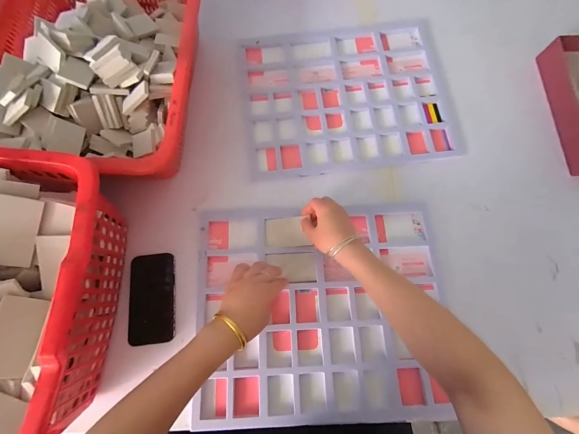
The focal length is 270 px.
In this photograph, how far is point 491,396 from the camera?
263 mm

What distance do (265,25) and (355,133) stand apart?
0.360 meters

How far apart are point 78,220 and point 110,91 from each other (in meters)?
0.232

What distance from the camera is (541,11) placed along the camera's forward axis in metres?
0.645

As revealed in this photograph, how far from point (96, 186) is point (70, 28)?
0.314m

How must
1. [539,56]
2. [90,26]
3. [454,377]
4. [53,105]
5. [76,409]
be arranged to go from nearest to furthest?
[454,377]
[76,409]
[53,105]
[90,26]
[539,56]

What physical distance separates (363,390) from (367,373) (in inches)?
1.01

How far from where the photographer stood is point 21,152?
354mm

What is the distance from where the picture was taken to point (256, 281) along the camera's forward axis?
41.3cm

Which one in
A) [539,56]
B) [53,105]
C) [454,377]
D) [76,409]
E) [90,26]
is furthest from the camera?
[539,56]

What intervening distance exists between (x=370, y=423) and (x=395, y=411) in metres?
0.044

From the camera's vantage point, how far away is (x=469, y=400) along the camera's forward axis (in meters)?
0.275

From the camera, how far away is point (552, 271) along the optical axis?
503 millimetres

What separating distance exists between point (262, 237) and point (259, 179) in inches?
4.65

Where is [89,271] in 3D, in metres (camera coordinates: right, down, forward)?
(-0.276, 0.076, 0.378)

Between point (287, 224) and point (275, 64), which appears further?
point (275, 64)

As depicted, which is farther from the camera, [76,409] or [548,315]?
[548,315]

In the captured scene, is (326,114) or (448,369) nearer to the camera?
(448,369)

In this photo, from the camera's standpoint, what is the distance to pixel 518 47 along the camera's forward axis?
673 millimetres

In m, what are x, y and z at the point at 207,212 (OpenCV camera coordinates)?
(-0.155, -0.008, 0.516)

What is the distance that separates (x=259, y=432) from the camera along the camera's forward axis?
407mm

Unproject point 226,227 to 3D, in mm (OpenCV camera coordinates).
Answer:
(-120, 19, 518)

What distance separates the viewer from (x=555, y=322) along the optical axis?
462 mm
